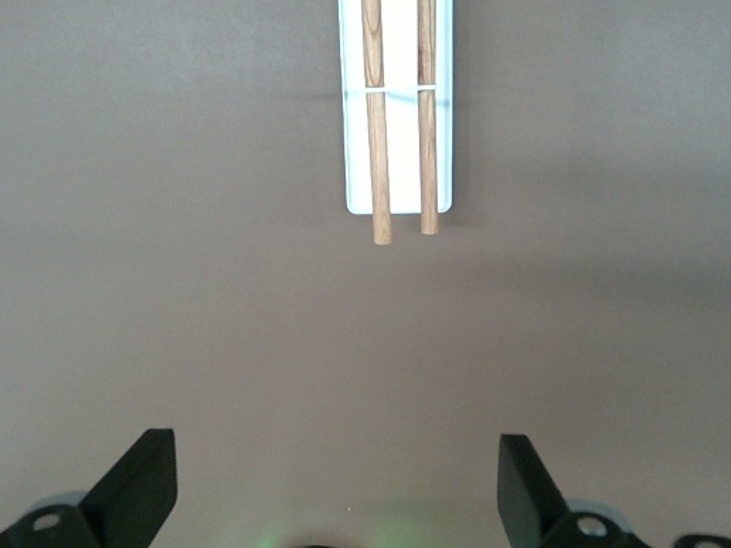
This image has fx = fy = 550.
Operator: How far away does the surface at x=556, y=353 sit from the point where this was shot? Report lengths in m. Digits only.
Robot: 0.604
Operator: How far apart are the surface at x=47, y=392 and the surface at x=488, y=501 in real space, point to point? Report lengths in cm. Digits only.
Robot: 54.5
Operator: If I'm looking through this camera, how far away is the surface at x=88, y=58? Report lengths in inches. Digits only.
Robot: 21.2
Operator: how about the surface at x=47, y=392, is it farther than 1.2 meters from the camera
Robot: No
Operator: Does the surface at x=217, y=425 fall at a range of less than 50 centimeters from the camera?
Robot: No
